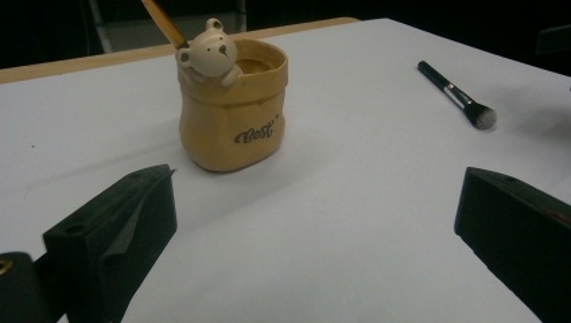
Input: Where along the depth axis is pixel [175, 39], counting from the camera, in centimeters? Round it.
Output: 16 centimeters
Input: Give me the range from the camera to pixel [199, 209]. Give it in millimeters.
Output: 197 millimeters
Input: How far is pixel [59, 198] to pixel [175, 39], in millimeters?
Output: 134 millimeters
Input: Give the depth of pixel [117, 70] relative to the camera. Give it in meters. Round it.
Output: 0.34 meters
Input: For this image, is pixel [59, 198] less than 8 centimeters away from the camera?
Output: no
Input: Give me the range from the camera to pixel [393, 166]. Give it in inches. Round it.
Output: 10 inches
